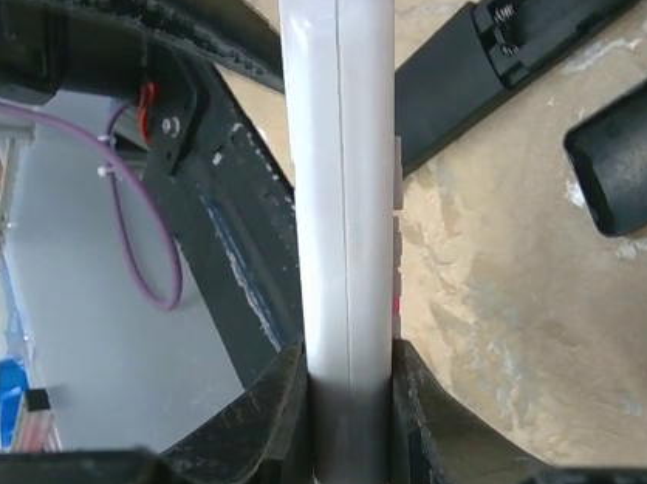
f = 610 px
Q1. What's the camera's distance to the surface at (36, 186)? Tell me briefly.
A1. Somewhere near 75.5 centimeters.

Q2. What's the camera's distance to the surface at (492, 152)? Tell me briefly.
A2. Somewhere near 22.7 centimeters.

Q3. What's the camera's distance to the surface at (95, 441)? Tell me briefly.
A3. Somewhere near 59.6 centimeters.

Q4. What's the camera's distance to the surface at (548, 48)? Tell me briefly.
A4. Somewhere near 19.7 centimeters.

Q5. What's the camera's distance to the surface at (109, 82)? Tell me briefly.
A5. Somewhere near 43.9 centimeters.

